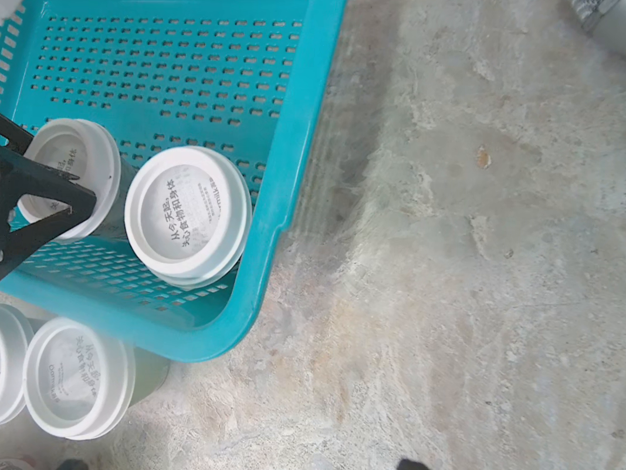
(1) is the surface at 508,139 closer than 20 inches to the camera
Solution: Yep.
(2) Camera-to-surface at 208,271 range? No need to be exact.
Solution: Roughly 8 inches.
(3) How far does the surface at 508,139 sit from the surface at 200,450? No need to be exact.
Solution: Roughly 11 inches.
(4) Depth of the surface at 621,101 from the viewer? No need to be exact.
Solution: Roughly 10 inches.
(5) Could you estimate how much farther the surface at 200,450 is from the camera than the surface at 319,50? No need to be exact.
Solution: Roughly 3 inches.
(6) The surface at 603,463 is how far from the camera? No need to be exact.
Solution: Roughly 9 inches.
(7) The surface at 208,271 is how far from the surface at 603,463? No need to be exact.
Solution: Roughly 9 inches.
